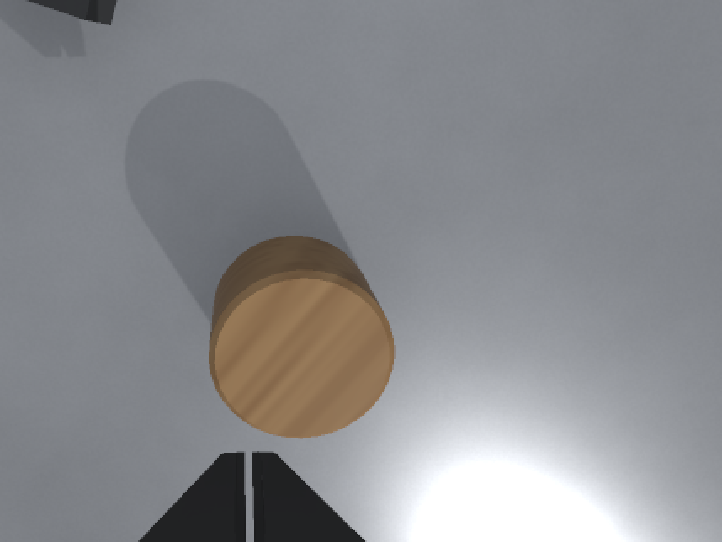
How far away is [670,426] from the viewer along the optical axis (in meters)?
0.189

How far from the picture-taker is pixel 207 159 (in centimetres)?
13.9

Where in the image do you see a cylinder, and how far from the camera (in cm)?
[298,339], 13.0 cm

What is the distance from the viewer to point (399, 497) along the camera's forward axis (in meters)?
0.182

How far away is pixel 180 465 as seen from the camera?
0.166 meters

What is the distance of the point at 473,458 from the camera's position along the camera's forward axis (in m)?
0.182

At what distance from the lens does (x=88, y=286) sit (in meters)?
0.144
